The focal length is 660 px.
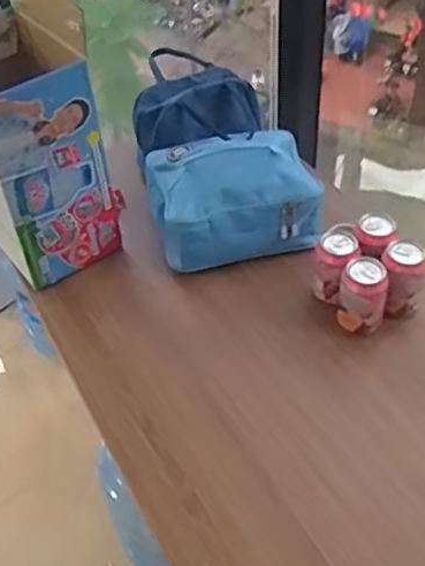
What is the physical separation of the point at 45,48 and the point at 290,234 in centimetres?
51.1

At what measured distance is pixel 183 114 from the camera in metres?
1.168

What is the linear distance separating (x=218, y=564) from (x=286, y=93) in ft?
3.396

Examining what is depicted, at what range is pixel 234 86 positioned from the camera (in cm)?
120.2

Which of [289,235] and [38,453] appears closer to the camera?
[289,235]

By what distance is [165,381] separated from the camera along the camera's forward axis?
980 mm

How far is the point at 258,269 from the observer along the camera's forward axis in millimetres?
1105

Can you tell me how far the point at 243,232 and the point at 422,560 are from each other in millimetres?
515

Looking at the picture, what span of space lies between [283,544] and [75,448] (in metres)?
0.997

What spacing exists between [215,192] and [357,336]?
0.308m

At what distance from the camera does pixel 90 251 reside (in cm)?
111.1

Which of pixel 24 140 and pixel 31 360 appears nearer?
pixel 24 140

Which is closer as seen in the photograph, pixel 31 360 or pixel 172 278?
pixel 172 278

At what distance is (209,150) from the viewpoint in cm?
109.6

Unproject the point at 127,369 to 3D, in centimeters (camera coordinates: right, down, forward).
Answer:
(-12.7, 12.8, 99.5)

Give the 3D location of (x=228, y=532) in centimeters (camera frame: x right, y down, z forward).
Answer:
(1.9, 30.3, 84.5)

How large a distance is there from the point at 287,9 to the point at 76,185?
644mm

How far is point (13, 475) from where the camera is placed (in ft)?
5.726

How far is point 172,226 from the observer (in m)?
1.046

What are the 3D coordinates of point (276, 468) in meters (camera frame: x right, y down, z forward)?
(0.083, 0.240, 0.895)

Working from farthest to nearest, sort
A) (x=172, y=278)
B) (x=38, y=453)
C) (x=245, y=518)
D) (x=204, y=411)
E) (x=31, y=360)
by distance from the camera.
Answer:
(x=31, y=360) → (x=38, y=453) → (x=172, y=278) → (x=204, y=411) → (x=245, y=518)

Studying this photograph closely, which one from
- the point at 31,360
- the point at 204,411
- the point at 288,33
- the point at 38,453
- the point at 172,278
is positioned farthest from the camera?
the point at 31,360

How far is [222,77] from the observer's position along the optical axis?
1190mm
